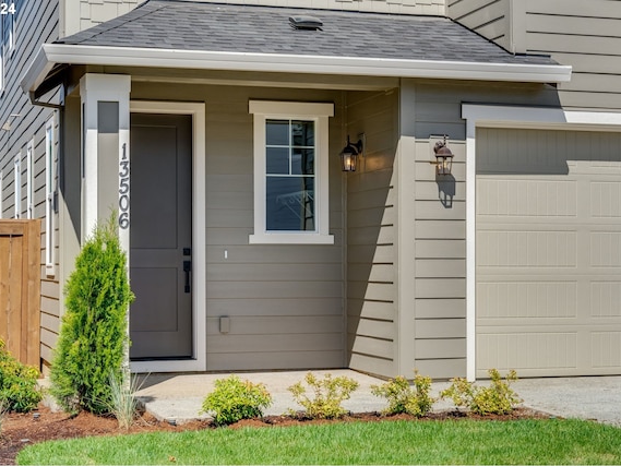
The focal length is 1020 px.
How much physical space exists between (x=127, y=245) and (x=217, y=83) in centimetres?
166

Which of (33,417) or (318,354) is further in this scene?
(318,354)

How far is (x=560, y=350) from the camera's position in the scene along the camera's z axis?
9.60 m

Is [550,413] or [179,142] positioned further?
[179,142]

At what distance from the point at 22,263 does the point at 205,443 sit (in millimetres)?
4770

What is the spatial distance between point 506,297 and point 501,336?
37cm

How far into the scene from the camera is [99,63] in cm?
821

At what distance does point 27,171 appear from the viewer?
43.5 ft

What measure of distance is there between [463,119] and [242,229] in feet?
8.00

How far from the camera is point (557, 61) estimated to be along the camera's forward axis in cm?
946

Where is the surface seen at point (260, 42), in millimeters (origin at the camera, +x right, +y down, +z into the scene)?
(-442, -1681, 8971)

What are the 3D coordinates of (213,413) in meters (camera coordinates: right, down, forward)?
(-0.69, 1.28, 7.25)

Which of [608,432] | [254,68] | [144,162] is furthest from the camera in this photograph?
[144,162]

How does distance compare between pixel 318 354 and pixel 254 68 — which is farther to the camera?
pixel 318 354

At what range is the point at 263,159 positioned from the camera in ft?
33.2

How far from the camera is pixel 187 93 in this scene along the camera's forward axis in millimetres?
9990

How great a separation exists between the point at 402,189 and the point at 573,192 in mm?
1829

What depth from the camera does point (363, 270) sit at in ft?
32.4

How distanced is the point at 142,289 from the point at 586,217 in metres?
4.37

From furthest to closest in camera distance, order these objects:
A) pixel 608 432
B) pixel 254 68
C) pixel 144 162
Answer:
pixel 144 162 → pixel 254 68 → pixel 608 432

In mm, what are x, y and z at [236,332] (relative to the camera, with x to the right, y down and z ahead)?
(-733, 981, 10074)

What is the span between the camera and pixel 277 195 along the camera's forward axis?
10228 mm

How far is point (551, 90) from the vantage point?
9.50 m
